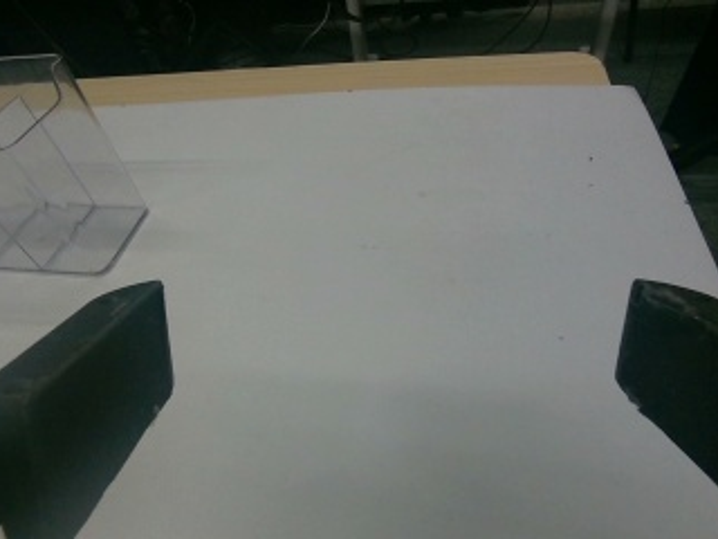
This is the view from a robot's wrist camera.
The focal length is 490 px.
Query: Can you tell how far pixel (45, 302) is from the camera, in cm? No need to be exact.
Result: approx. 27 centimetres
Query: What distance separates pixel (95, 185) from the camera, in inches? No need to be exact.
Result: approx. 11 inches
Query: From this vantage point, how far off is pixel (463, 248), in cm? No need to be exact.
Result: approx. 26 centimetres
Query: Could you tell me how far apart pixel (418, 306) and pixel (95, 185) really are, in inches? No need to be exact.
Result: approx. 8 inches
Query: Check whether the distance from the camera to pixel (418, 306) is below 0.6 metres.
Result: yes
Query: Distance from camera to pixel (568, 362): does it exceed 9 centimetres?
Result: yes
